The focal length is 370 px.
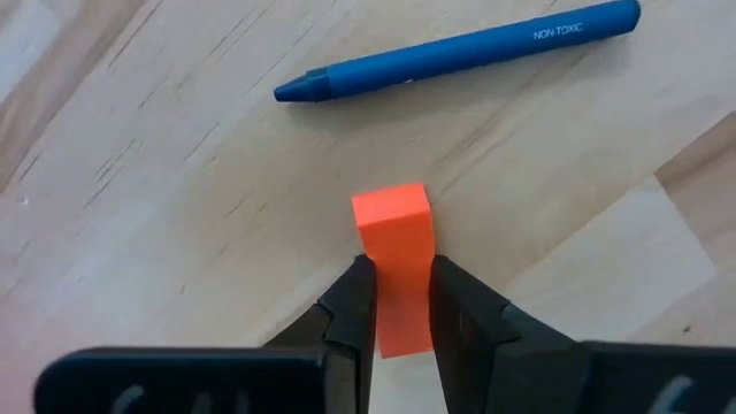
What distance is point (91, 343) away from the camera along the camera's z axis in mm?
118

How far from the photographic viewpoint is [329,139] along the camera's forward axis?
100mm

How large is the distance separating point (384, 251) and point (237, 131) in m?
0.051

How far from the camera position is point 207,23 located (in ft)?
0.300

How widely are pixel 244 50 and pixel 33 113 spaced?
0.059m

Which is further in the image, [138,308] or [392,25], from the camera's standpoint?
[138,308]

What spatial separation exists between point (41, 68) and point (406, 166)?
9.7cm

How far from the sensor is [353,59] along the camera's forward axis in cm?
9.5

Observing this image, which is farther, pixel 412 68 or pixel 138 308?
pixel 138 308

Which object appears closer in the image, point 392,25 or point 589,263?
point 392,25

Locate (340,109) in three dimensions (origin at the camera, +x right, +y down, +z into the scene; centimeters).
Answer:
(-0.8, -2.7, 9.8)

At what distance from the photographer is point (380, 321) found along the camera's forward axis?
10.4 cm

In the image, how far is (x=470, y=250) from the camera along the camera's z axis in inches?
4.35

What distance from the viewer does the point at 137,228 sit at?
0.107 meters

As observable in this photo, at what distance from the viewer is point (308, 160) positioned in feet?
0.334

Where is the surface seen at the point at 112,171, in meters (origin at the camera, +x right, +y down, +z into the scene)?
(-0.071, -0.011, 0.102)

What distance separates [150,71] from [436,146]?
0.252 ft

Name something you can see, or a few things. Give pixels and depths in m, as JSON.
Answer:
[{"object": "blue crayon", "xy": [461, 52], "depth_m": 0.086}, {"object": "orange eraser", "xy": [391, 219], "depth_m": 0.096}]
